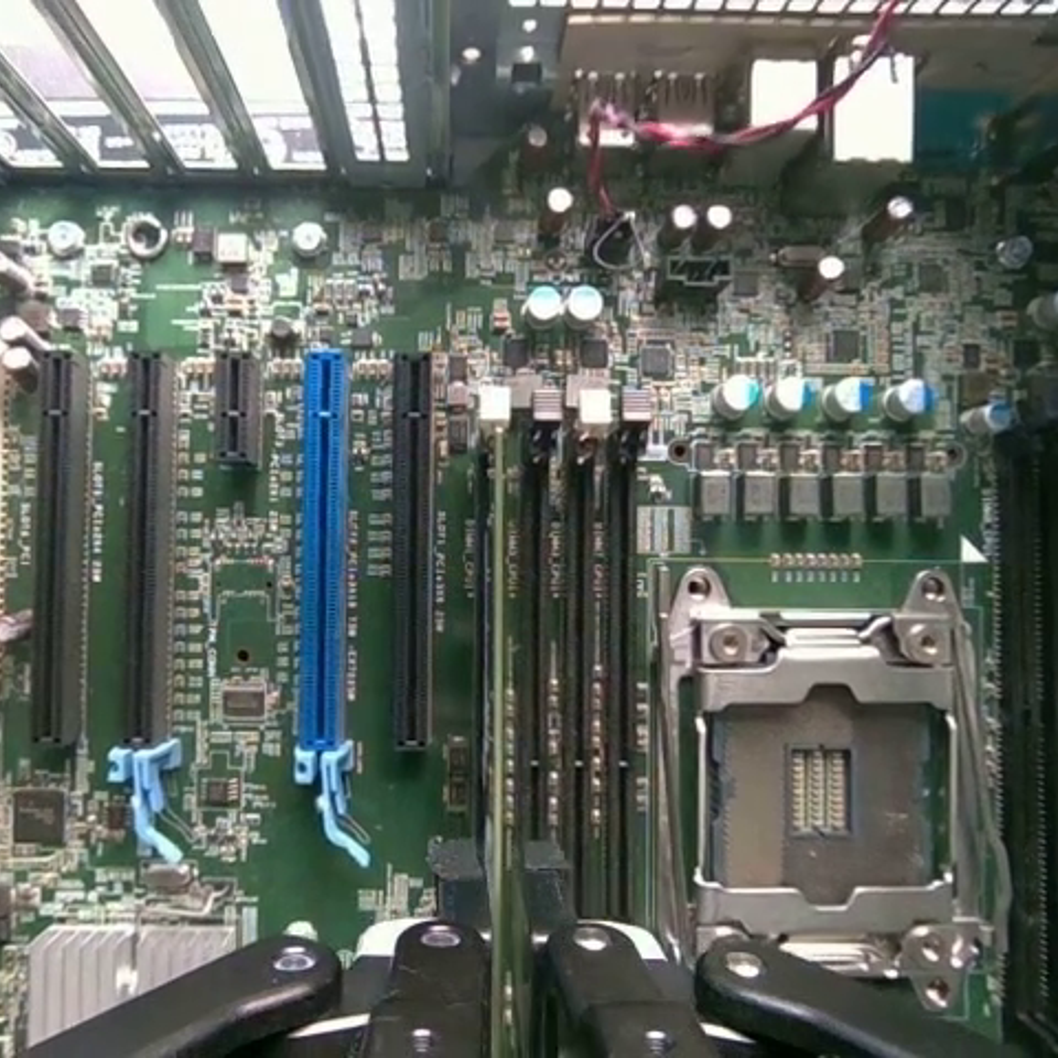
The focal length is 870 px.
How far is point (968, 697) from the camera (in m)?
0.201
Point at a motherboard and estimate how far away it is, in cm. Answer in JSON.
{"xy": [241, 884], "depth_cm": 20.1}
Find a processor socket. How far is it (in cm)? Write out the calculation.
Position in the image: (827, 772)
Endpoints: (654, 783), (985, 789)
Size in the image = sqrt((985 - 654)^2 + (789 - 783)^2) = 331 px
Real size ≈ 7.8 cm
Depth = focal length * real size / size in the image = 870 * 7.8 / 331 = 20.5 cm
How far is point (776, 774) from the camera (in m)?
0.201
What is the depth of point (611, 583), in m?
0.204
